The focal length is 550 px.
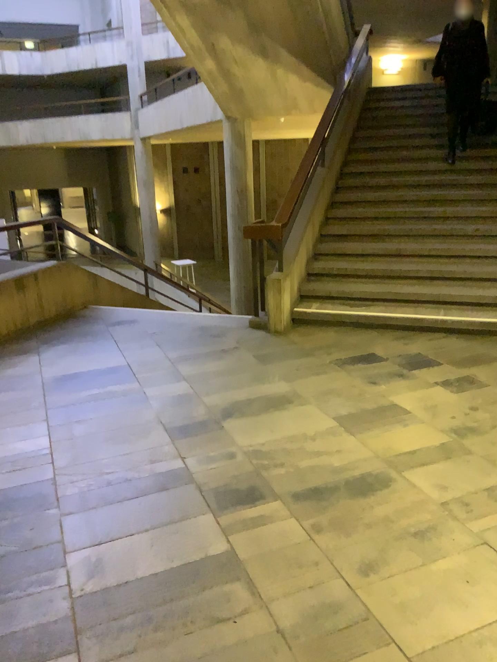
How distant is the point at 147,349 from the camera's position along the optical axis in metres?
4.36

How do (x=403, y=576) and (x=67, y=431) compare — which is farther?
(x=67, y=431)

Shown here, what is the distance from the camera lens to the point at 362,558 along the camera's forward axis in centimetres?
204

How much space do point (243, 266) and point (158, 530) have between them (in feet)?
9.70

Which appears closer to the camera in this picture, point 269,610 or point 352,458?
point 269,610

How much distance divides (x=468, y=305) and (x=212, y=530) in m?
3.32

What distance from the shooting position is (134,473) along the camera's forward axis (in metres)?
2.64

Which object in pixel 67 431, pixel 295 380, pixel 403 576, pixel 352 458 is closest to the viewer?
pixel 403 576

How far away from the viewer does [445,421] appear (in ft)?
10.00

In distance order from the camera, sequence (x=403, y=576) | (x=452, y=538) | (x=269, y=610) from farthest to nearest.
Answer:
(x=452, y=538) → (x=403, y=576) → (x=269, y=610)

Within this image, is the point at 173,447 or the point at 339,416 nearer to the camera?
the point at 173,447

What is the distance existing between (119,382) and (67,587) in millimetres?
1864

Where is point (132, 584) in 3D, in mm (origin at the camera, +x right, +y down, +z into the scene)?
(-410, 927, 1947)

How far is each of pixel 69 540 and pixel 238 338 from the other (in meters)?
2.55

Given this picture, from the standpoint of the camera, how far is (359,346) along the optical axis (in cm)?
427

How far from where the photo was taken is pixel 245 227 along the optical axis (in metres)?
4.58

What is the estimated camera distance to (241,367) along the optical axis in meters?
3.93

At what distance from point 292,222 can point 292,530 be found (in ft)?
10.6

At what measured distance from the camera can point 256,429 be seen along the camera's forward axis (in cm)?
304

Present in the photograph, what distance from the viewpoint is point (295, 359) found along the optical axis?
405 cm

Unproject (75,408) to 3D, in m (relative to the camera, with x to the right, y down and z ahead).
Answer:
(-1.05, 0.52, 3.34)

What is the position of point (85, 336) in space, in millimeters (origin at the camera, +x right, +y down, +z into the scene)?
(-1398, 108, 4730)

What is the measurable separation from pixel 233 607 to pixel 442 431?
1.60 m
